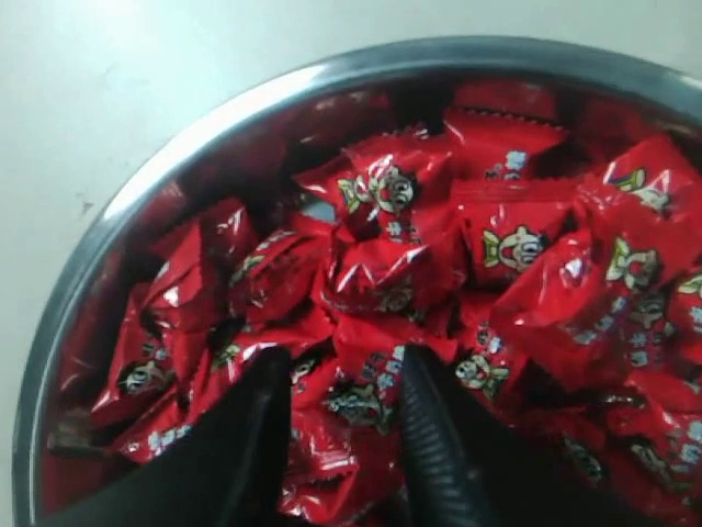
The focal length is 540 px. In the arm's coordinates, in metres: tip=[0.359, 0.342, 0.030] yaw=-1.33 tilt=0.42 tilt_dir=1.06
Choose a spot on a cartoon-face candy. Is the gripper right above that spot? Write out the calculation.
Cartoon-face candy: pixel (518, 249)
Where the gripper would land: (370, 358)
Offset right in the picture ~ 0.035 m
Offset up in the picture ~ 0.029 m
Picture right, in the arm's axes = (cos(yaw), sin(yaw)) = (cos(-1.33), sin(-1.33)) = (0.238, -0.971)
Picture up, in the arm's axes = (-sin(yaw), cos(yaw)) = (0.971, 0.238)
Move = offset right * picture right + offset up * picture up = 0.035 * (0.238, -0.971) + 0.029 * (0.971, 0.238) = (0.036, -0.027) m
New position = tip + move = (0.359, 0.342) + (0.036, -0.027) = (0.395, 0.315) m
Length of the move = sqrt(0.036**2 + (-0.027)**2) = 0.045 m
Lined up (within 0.02 m)? 0.045 >= 0.02, so no
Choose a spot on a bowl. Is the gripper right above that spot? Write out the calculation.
Bowl: pixel (279, 129)
Where the gripper would land: (370, 358)
Offset right in the picture ~ -0.025 m
Offset up in the picture ~ 0.060 m
Picture right, in the arm's axes = (cos(yaw), sin(yaw)) = (cos(-1.33), sin(-1.33)) = (0.238, -0.971)
Picture up, in the arm's axes = (-sin(yaw), cos(yaw)) = (0.971, 0.238)
Move = offset right * picture right + offset up * picture up = -0.025 * (0.238, -0.971) + 0.060 * (0.971, 0.238) = (0.052, 0.039) m
New position = tip + move = (0.359, 0.342) + (0.052, 0.039) = (0.411, 0.381) m
Length of the move = sqrt(0.052**2 + 0.039**2) = 0.065 m
Lined up (within 0.02 m)? 0.065 >= 0.02, so no
